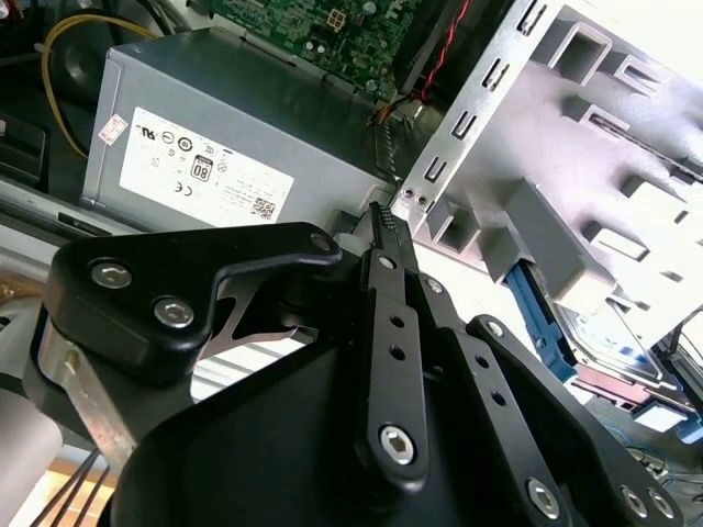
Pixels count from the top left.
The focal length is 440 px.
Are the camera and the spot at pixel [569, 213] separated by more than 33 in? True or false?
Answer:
false
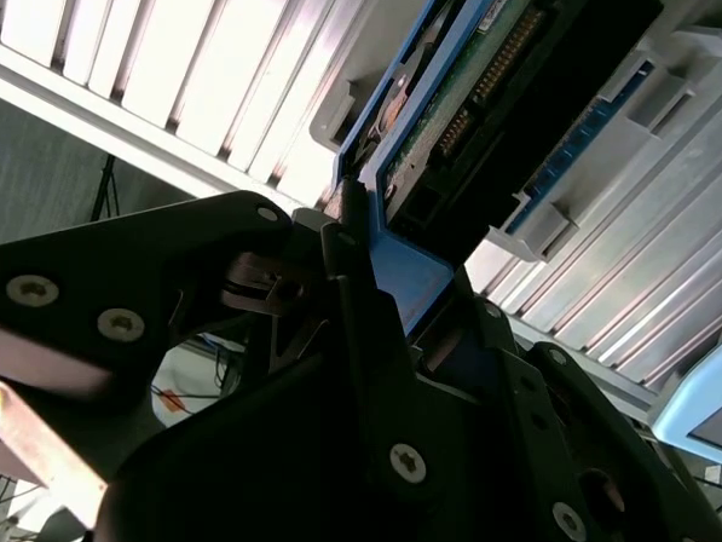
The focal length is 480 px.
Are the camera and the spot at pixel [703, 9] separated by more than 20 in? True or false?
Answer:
false
